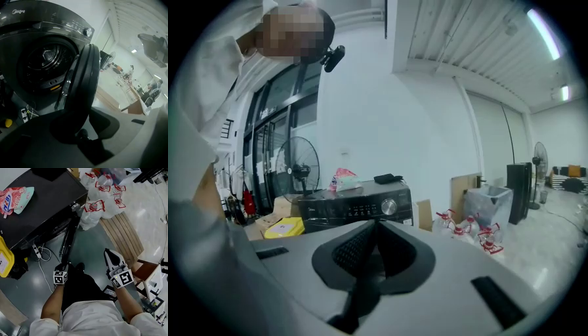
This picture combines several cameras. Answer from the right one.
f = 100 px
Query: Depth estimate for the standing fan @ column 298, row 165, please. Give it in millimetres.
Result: about 959 millimetres
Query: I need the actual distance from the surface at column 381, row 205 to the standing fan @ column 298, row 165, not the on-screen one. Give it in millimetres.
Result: about 1094 millimetres
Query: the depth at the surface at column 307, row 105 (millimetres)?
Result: about 1641 millimetres
